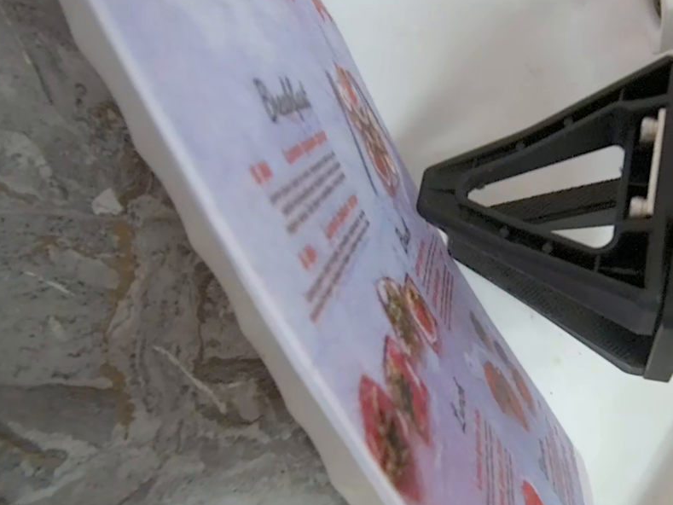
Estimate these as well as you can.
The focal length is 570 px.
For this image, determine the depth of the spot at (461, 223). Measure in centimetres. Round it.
Roughly 17 centimeters.
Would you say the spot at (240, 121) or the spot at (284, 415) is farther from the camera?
The spot at (284, 415), it's more distant.
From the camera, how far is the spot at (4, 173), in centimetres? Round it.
That's 15 centimeters.
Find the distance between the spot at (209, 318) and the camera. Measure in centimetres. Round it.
The camera is 16 centimeters from the spot at (209, 318).
